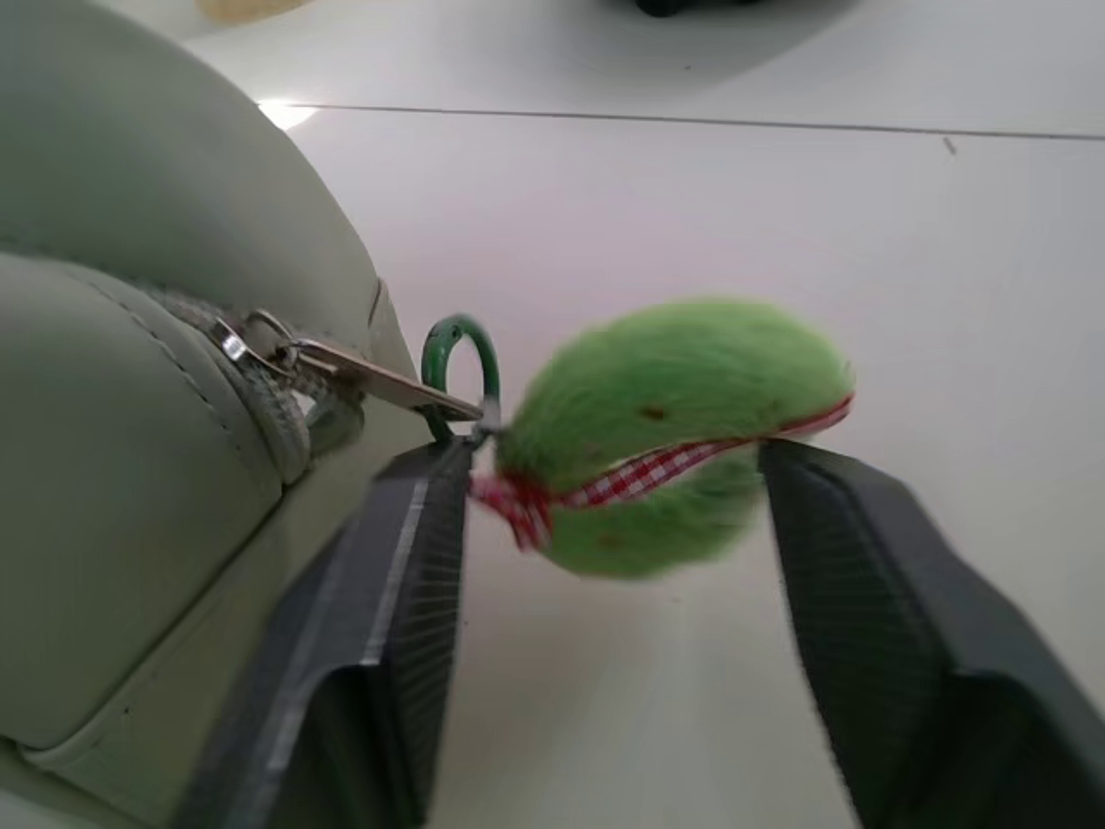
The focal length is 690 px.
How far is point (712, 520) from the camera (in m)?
0.107
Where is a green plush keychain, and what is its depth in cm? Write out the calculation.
Position in the image: (627, 479)
Edges: (548, 557), (770, 306)
Apparent size = sqrt((770 - 548)**2 + (557 - 306)**2) = 335 px
Real size ~ 5.1 cm
Distance from the camera = focal length * real size / apparent size = 690 * 5.1 / 335 = 10.5 cm
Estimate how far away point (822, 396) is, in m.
0.091
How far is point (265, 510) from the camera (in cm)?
9.4
